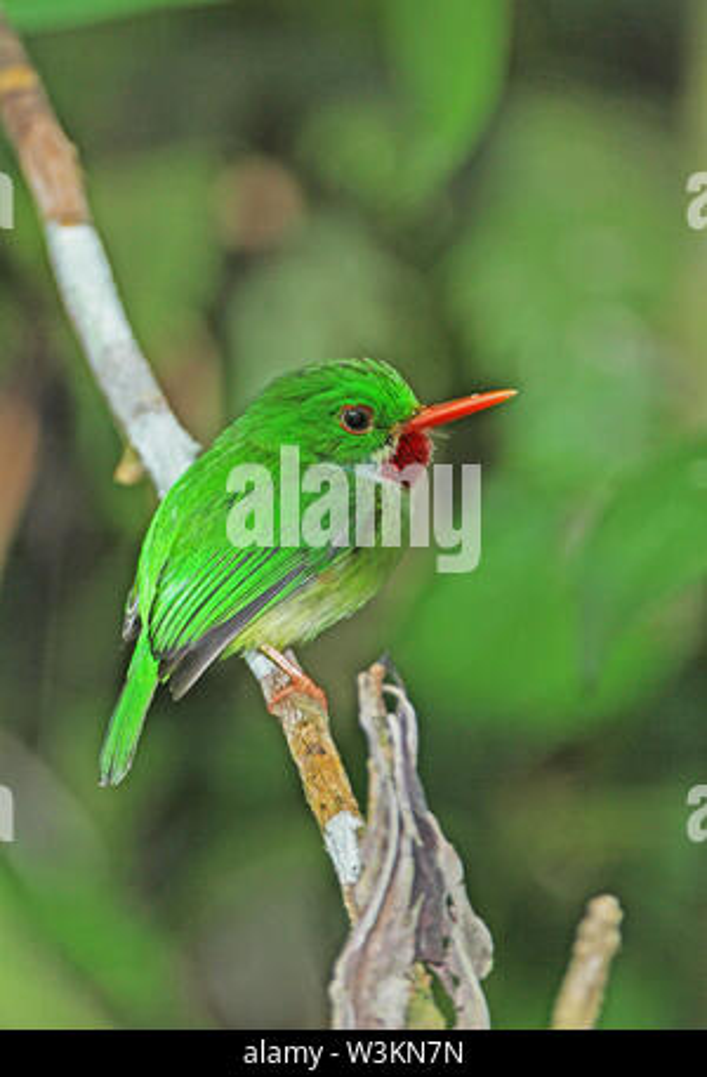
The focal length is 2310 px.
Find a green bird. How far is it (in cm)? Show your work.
Pixel: (267, 576)
Edges: (102, 783), (399, 378)
Span in the image = sqrt((399 - 102)^2 + (783 - 378)^2) = 502 px
Physical span ≈ 7.8 cm
Depth = focal length * physical span / span in the image = 2310 * 7.8 / 502 = 35.9 cm
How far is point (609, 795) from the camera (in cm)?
47.4
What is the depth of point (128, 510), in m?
0.475
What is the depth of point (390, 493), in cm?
37.0
